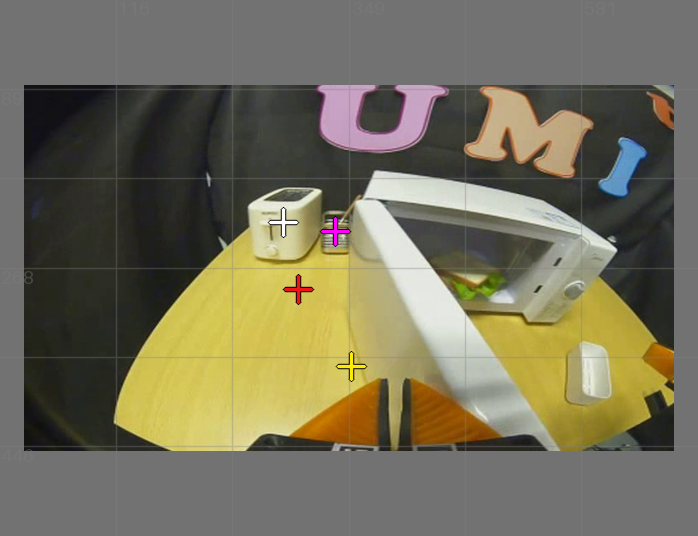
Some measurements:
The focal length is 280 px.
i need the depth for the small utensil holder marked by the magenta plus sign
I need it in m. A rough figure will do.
About 0.69 metres.
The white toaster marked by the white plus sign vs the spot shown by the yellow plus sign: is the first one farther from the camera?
yes
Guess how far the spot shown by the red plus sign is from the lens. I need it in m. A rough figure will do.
Depth: 0.54 metres.
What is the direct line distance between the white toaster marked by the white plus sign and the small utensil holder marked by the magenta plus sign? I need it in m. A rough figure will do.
About 0.17 metres.
